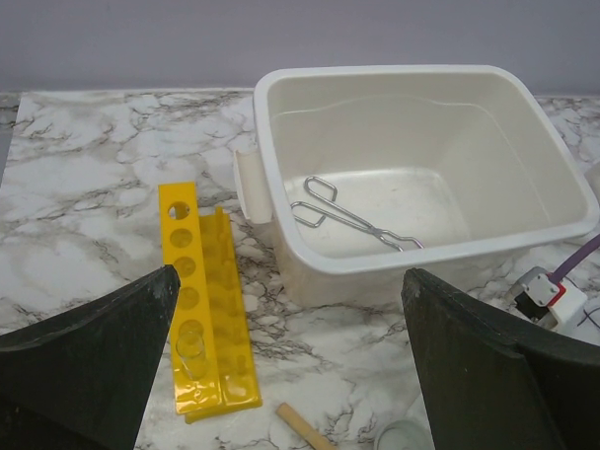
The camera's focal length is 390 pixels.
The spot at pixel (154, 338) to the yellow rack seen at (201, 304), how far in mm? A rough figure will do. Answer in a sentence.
A straight line from the spot at pixel (154, 338) to the yellow rack seen at (201, 304) would be 239mm long.
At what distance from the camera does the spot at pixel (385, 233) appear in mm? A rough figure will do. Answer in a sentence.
The camera sees the spot at pixel (385, 233) at a depth of 532mm.
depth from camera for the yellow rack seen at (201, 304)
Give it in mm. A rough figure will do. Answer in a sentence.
The camera sees the yellow rack seen at (201, 304) at a depth of 362mm.
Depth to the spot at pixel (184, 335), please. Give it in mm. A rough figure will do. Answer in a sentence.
The spot at pixel (184, 335) lies at roughly 347mm from the camera.
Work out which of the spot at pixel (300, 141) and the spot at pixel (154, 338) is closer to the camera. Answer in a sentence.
Comparing the spot at pixel (300, 141) and the spot at pixel (154, 338), the smaller distance from the camera belongs to the spot at pixel (154, 338).
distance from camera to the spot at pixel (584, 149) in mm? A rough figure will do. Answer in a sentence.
The range from the camera to the spot at pixel (584, 149) is 686mm.
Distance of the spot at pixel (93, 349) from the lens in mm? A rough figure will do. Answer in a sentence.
The range from the camera to the spot at pixel (93, 349) is 92mm.
